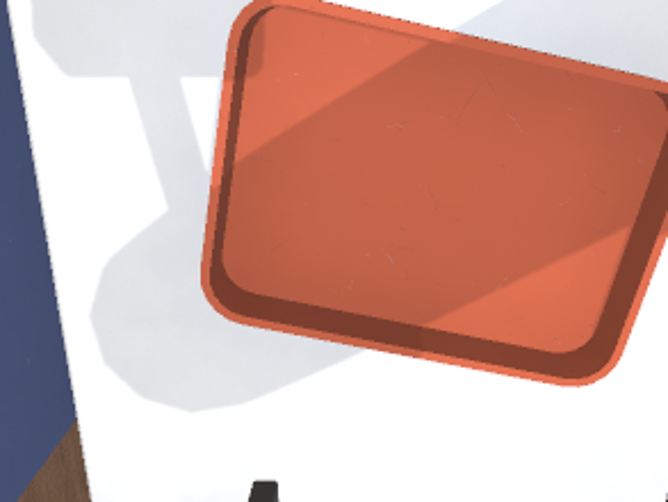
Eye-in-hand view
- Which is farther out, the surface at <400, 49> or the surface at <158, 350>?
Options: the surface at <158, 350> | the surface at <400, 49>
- the surface at <158, 350>
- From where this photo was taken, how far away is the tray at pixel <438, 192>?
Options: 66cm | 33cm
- 33cm
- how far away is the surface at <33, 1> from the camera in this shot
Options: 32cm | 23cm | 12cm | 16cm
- 32cm
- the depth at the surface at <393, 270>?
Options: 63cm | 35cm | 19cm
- 35cm
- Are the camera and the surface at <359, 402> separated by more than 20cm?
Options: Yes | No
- Yes
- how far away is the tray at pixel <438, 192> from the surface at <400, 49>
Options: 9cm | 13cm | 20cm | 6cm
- 6cm
